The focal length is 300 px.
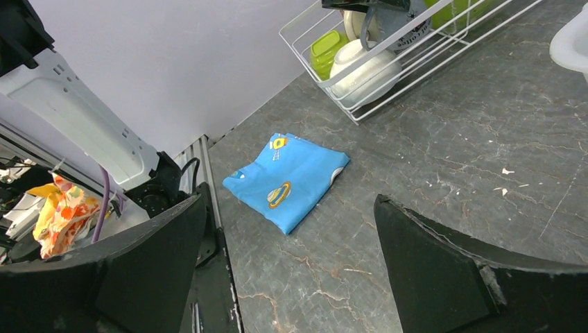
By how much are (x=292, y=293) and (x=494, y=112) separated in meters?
0.330

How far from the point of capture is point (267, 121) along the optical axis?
0.660m

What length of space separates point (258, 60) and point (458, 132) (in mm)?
520

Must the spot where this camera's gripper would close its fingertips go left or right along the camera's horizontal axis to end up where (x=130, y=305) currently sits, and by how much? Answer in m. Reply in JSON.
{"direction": "left", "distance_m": 0.042}

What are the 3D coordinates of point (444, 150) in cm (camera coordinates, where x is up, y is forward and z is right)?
(2.1, 37.1, 18.8)

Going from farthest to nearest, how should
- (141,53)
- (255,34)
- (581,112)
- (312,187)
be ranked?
(255,34), (141,53), (312,187), (581,112)

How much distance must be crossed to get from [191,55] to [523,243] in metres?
0.692

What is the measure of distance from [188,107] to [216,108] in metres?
0.070

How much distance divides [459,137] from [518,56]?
0.484 feet

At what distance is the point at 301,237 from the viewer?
1.344 ft

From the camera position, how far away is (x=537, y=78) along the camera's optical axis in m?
0.360

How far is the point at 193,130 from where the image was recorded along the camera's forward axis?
31.00 inches

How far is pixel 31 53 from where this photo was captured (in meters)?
0.334

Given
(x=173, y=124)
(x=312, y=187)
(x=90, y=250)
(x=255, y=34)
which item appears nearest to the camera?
(x=90, y=250)

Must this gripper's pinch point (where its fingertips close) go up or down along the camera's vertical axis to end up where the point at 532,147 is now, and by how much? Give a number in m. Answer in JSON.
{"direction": "up", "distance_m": 0.038}

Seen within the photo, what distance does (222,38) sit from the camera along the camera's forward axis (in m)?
0.690

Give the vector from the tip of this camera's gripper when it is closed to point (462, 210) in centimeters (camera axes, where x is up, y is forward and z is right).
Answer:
(-2.9, 16.5, 18.0)

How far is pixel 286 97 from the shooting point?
0.677 meters

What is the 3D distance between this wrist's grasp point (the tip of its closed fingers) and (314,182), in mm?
296

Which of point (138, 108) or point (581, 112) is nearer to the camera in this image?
point (581, 112)

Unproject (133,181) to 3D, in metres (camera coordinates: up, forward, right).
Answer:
(-0.020, 0.435, -0.232)

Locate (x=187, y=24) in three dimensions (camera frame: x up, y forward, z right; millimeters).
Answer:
(312, 652, -230)

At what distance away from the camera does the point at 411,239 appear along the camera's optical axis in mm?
104

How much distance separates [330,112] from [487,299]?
50.7cm

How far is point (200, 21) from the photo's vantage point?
0.657 m

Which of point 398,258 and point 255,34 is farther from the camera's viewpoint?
point 255,34

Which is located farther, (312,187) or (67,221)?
(67,221)
